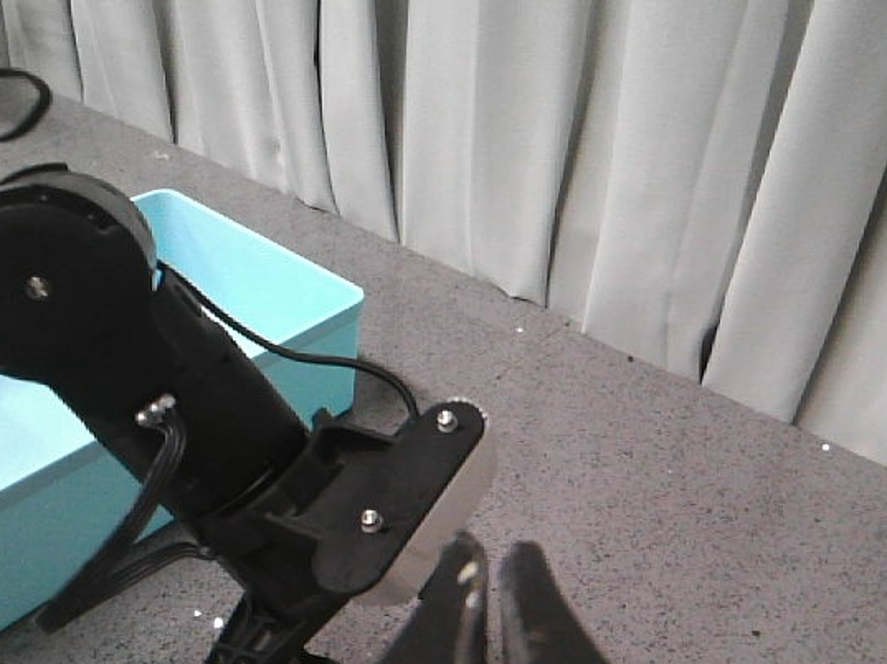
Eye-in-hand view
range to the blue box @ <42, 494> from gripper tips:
384 millimetres.
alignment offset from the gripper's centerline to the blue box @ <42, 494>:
Left by 228 millimetres; down by 133 millimetres.
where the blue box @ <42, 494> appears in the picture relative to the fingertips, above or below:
Above.
